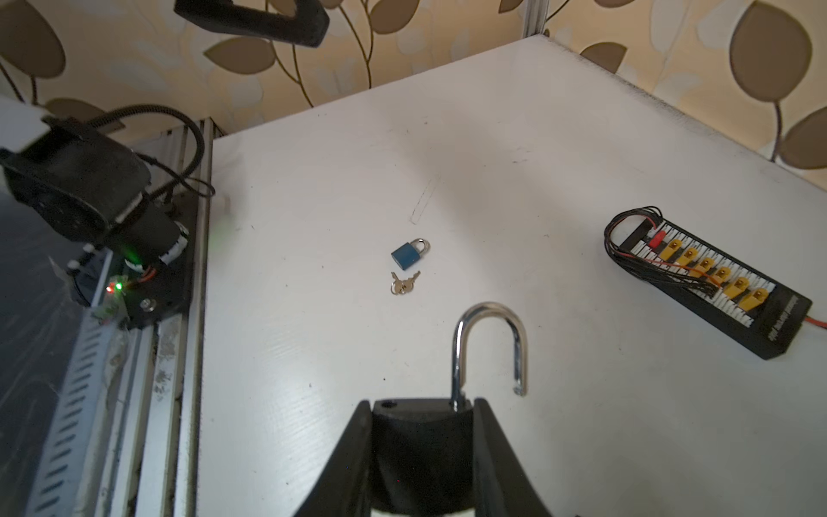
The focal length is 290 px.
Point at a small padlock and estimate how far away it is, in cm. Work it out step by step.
Location: (406, 255)
Edge pixels: (396, 262), (427, 241)
Size in pixels = sqrt((427 - 396)^2 + (262 - 241)^2) = 37 px
Actual size ≈ 4.6 cm
Distance = focal length * actual size / size in pixels = 290 * 4.6 / 37 = 36.1 cm
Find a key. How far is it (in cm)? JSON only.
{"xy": [403, 286], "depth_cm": 31.9}
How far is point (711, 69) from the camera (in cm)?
41.9
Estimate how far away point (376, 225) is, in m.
0.37
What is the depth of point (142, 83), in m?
0.49
